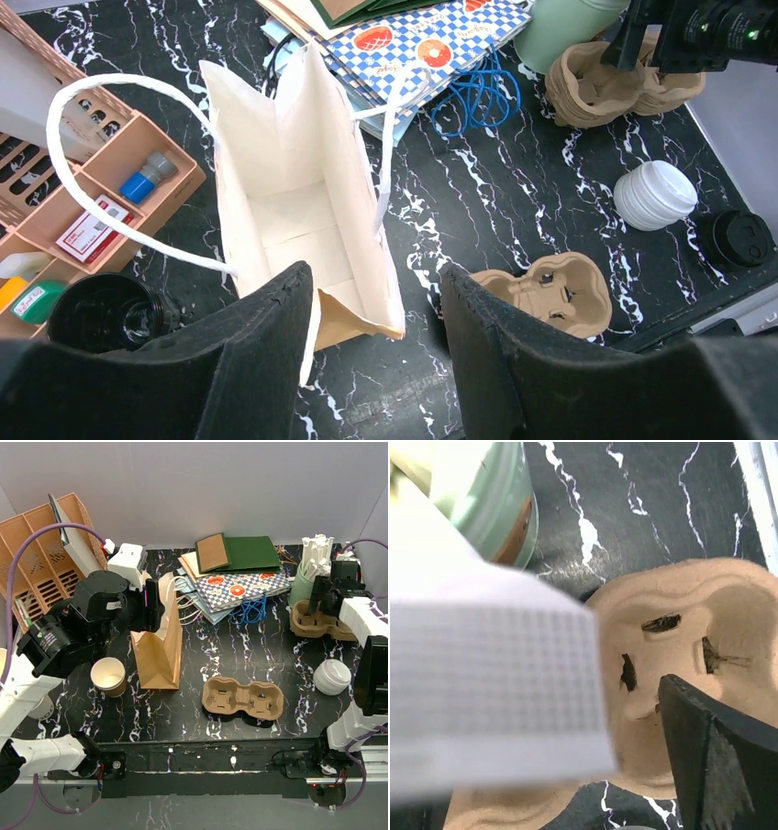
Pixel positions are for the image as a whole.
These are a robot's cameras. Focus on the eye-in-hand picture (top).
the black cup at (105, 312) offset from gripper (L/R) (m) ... 0.278 left
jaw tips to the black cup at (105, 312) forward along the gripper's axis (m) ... 0.104
